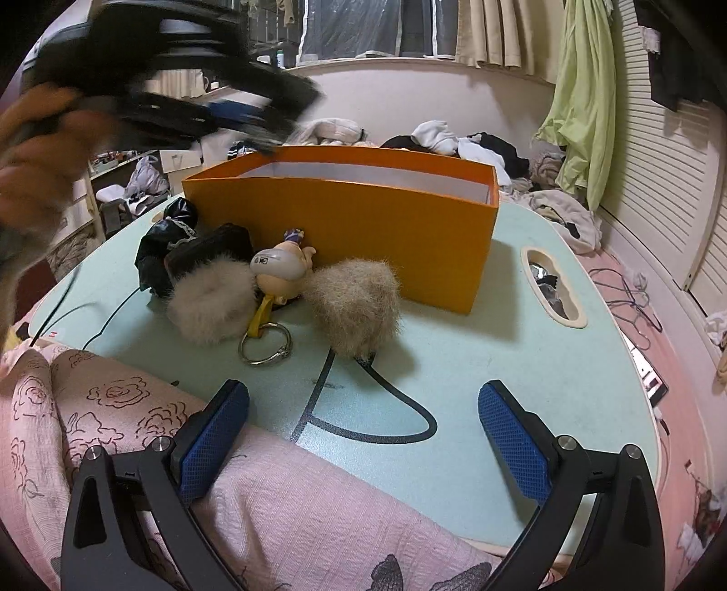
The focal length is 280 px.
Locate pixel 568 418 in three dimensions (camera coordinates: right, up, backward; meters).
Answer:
(0.098, -0.054, -0.098)

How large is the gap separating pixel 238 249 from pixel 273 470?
0.14 m

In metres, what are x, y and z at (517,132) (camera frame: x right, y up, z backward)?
(0.769, 0.852, -1.031)

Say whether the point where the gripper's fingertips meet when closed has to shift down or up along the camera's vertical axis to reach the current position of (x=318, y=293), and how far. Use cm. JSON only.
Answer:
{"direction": "up", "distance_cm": 4.2}

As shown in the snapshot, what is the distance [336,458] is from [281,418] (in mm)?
30

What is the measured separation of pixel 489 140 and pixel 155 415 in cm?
131.2

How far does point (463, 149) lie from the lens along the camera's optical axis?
3.171 feet

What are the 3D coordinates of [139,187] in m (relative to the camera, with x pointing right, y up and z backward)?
(-1.342, 0.702, -1.162)

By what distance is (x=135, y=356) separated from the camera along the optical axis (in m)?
0.13

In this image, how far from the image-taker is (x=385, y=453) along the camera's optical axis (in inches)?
3.78

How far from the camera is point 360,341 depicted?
119mm

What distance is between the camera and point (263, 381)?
0.399ft

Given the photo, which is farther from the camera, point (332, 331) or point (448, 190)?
point (448, 190)

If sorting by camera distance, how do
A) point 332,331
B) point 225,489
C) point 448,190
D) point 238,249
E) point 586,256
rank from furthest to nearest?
point 586,256
point 448,190
point 238,249
point 332,331
point 225,489

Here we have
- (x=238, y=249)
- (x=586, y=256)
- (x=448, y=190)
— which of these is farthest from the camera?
(x=586, y=256)

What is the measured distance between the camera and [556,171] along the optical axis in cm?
84.1

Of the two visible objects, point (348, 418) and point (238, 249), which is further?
point (238, 249)

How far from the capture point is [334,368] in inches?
5.07

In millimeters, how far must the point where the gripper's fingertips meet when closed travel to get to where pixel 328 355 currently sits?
22

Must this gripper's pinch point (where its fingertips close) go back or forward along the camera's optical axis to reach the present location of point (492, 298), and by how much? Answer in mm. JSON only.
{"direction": "forward", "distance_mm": 39}

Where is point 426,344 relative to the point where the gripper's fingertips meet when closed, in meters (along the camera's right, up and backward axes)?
(0.031, 0.016, -0.010)

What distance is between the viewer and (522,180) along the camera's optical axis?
983 millimetres

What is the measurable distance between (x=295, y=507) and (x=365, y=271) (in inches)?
3.91

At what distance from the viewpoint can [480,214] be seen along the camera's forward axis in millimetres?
117

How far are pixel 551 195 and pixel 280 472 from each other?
1.02 meters

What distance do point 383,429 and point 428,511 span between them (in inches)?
1.52

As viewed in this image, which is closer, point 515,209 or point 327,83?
point 515,209
